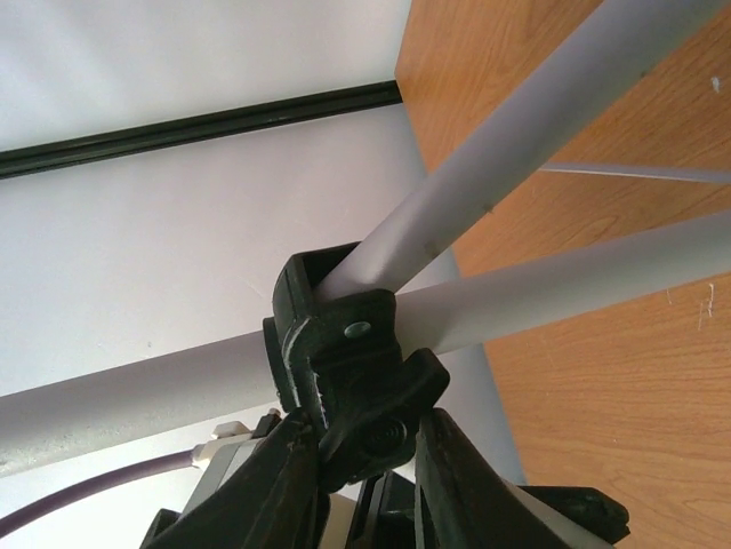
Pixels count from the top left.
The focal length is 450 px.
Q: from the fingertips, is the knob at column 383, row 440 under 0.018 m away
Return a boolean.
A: true
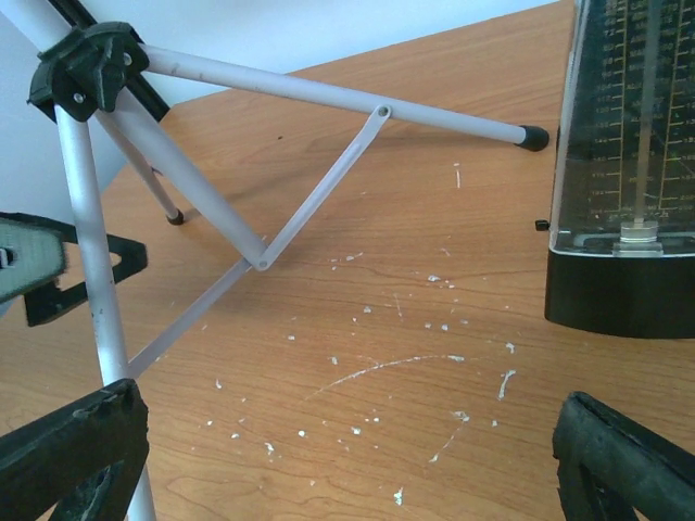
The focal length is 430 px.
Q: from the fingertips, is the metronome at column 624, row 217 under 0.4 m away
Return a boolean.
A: true
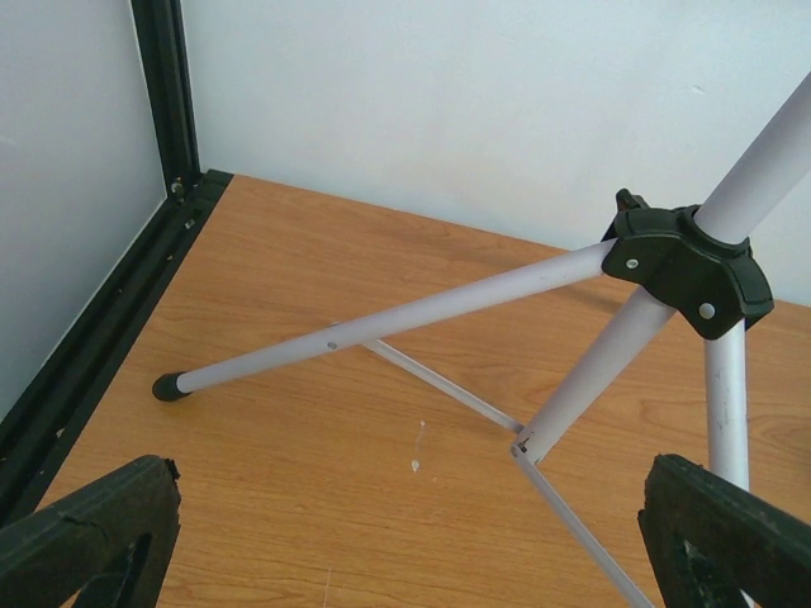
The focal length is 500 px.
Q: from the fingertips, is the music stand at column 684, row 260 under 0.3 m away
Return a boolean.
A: true
